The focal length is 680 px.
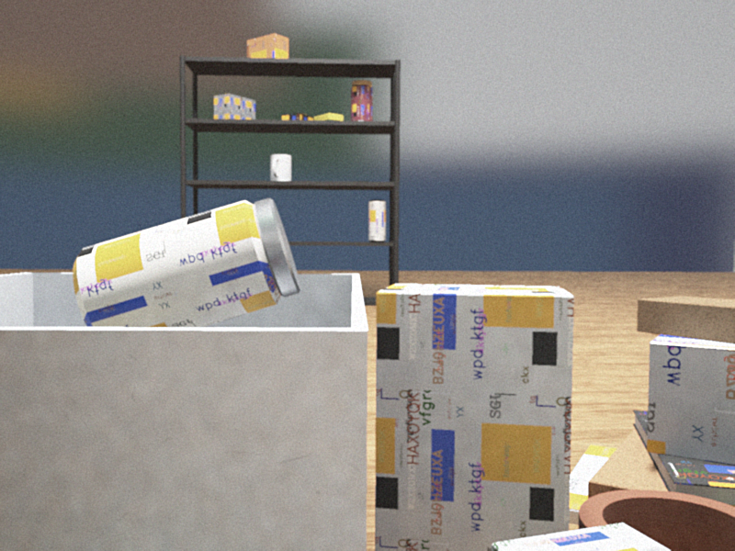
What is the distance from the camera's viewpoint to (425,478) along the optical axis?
0.361 meters

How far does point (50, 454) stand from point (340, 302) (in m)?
0.405

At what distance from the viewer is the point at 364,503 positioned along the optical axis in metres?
0.230

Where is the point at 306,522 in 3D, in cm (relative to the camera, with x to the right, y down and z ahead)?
(-2.1, 8.4, 23.0)

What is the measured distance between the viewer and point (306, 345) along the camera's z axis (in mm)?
227

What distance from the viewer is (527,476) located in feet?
1.152

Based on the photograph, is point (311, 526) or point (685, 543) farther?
point (685, 543)

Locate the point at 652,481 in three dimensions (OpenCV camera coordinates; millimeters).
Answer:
(196, 142, 468)

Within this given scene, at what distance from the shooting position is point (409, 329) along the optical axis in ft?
1.176

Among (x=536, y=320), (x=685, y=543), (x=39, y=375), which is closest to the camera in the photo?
(x=39, y=375)

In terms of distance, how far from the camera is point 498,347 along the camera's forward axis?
0.351 m

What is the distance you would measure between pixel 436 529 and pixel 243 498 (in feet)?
0.540

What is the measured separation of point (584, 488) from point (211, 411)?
0.389 metres

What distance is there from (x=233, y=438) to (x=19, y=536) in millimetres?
79

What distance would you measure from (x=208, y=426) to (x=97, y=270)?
28.4 centimetres

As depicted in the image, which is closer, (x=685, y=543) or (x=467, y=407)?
(x=467, y=407)

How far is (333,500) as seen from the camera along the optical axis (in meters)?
0.230

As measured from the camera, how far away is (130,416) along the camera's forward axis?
0.227m

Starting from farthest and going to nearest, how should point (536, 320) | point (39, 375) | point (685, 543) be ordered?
1. point (685, 543)
2. point (536, 320)
3. point (39, 375)

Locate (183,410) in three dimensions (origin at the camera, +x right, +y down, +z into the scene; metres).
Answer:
(-0.062, 0.045, 0.227)

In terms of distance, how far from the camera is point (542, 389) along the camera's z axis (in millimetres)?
348
